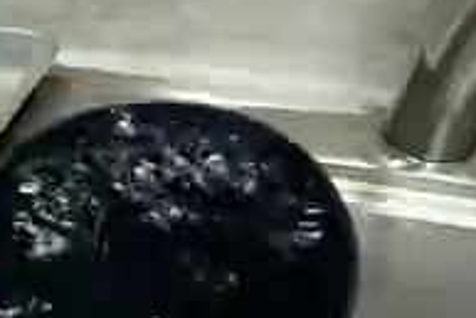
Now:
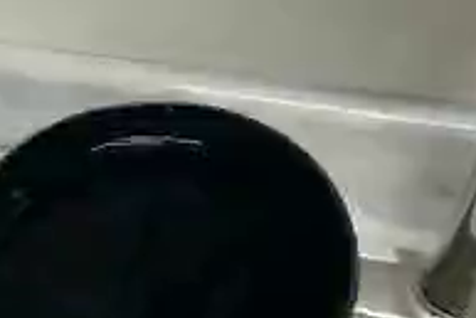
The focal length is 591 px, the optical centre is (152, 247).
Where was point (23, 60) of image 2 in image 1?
out of view
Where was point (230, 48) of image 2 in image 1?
out of view
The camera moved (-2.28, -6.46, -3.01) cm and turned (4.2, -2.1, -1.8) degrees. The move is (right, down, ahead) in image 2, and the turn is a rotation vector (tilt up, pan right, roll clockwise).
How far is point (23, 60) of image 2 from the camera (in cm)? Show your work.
In image 1: out of view, so can't triangulate
Depth ≈ 47.4 cm
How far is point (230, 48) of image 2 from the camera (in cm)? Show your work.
In image 1: out of view, so can't triangulate
Depth ≈ 43.5 cm
